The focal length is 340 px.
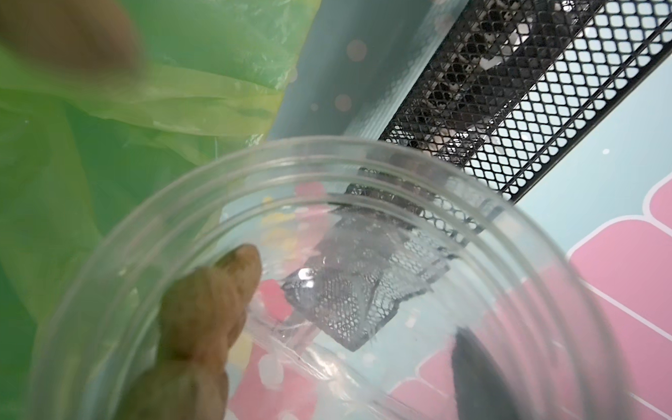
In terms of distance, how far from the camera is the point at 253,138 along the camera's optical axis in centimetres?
15.9

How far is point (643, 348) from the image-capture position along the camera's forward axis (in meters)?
0.531

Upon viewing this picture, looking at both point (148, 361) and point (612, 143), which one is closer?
point (148, 361)

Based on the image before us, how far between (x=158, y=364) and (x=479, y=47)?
0.630ft

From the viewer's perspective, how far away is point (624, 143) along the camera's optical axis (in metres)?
0.370

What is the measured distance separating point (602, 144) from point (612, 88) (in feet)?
0.847

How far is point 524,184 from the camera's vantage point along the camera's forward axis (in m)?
0.204

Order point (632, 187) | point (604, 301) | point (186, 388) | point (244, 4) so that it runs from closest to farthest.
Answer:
point (186, 388), point (244, 4), point (632, 187), point (604, 301)

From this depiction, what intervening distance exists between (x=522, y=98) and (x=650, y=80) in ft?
0.840

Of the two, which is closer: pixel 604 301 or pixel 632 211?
pixel 632 211

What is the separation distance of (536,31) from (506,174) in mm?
75

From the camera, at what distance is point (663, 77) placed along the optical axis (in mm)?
328

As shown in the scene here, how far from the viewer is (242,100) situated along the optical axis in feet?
0.483

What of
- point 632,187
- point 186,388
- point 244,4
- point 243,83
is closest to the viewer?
point 186,388

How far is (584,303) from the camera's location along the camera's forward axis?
464 millimetres

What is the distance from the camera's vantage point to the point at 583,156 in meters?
0.386

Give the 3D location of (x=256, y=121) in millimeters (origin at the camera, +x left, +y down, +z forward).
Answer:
(39, -40, 156)

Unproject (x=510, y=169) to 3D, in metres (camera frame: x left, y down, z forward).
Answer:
(-0.101, -0.024, 0.204)

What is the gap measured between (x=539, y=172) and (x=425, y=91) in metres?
0.076

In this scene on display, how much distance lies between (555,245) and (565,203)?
0.060 meters

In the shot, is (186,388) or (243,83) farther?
(243,83)

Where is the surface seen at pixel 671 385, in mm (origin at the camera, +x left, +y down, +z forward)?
(-485, 232, 557)

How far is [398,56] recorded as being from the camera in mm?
365
